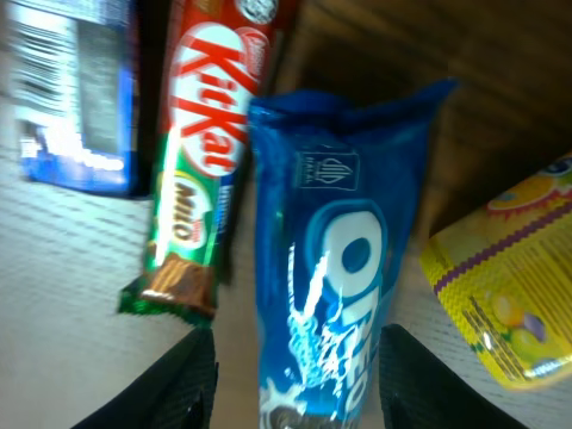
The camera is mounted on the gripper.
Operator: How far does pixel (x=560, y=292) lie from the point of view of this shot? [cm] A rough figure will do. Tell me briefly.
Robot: Relative to the camera, pixel (x=560, y=292) sits at a depth of 10 centimeters.
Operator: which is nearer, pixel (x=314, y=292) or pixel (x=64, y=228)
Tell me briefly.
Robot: Between pixel (x=314, y=292) and pixel (x=64, y=228), the one that comes first in depth is pixel (x=314, y=292).
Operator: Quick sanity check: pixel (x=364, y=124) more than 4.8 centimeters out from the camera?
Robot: Yes.
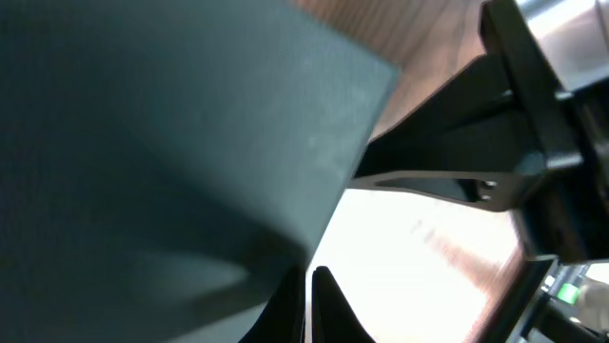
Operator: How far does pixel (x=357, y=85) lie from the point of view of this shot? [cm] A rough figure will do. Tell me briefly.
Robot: Relative to the camera, pixel (x=357, y=85) sits at a depth of 8 centimeters.
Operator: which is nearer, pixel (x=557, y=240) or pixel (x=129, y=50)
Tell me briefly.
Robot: Between pixel (x=557, y=240) and pixel (x=129, y=50), the one that comes first in depth is pixel (x=129, y=50).
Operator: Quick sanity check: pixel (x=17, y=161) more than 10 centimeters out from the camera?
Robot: No.
